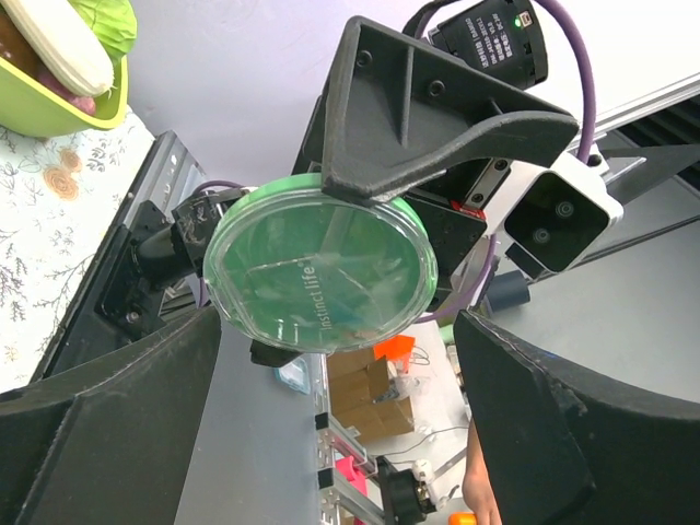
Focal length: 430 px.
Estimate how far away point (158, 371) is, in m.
0.100
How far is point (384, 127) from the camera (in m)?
0.136
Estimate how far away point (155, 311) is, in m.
0.494
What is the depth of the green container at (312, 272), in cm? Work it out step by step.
Real span ≈ 7.1 cm
Opposite edges: (214, 235), (430, 300)
Span in pixels = sqrt((430 - 214)^2 + (300 - 235)^2) = 226 px
Distance from the camera = focal length * real span / span in pixels = 430 * 7.1 / 226 = 13.5 cm
